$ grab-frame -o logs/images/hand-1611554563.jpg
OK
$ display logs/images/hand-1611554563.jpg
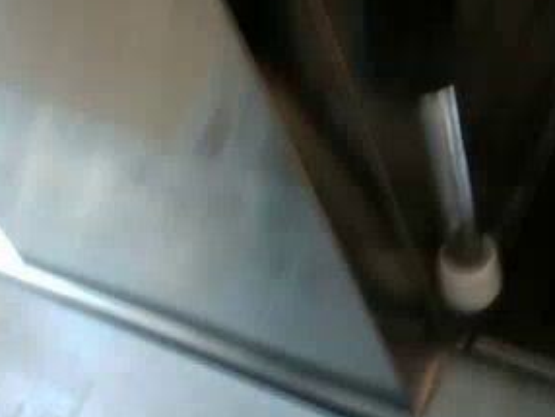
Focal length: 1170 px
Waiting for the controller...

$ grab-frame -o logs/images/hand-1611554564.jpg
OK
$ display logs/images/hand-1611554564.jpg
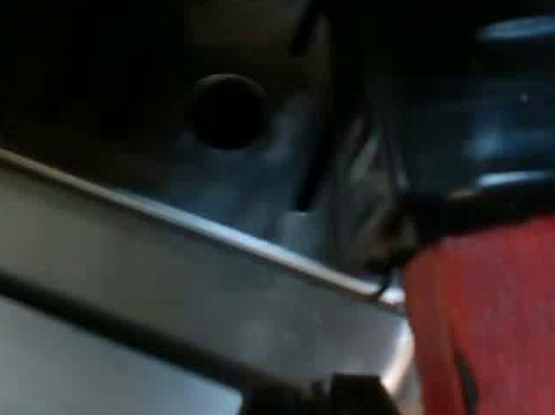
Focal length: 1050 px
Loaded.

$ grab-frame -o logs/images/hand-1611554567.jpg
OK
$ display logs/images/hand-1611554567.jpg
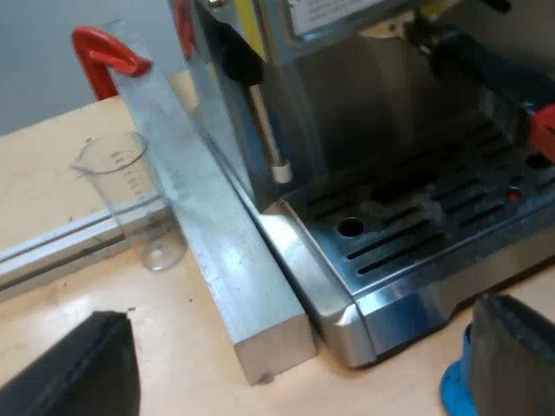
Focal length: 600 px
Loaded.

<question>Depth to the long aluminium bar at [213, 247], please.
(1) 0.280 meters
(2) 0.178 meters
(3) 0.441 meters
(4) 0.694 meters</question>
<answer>3</answer>
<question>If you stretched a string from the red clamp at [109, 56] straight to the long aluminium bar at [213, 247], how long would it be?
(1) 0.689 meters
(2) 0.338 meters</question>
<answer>2</answer>
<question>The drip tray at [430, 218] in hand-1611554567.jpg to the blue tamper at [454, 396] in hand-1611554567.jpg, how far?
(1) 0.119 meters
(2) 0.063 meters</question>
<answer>1</answer>
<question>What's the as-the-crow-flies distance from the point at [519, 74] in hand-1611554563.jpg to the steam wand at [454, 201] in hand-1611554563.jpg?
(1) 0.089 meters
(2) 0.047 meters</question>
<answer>2</answer>
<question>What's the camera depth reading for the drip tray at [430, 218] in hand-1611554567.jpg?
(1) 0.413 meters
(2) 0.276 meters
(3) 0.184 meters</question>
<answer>1</answer>
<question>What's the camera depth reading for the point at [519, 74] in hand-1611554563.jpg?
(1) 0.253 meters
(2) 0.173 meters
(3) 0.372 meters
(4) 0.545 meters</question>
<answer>1</answer>
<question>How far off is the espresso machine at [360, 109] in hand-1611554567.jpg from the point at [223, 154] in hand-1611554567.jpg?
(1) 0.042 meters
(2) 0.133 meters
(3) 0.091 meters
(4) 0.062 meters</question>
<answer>2</answer>
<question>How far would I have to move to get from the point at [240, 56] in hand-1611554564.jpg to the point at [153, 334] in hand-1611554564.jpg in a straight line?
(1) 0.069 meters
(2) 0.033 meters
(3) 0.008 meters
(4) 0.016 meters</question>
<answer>1</answer>
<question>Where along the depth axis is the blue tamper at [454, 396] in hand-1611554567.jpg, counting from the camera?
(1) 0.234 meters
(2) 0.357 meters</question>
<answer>2</answer>
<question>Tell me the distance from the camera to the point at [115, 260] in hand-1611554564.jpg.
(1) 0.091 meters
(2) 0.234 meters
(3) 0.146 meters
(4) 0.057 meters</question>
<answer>2</answer>
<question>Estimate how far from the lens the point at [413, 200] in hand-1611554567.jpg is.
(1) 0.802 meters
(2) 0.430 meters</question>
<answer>2</answer>
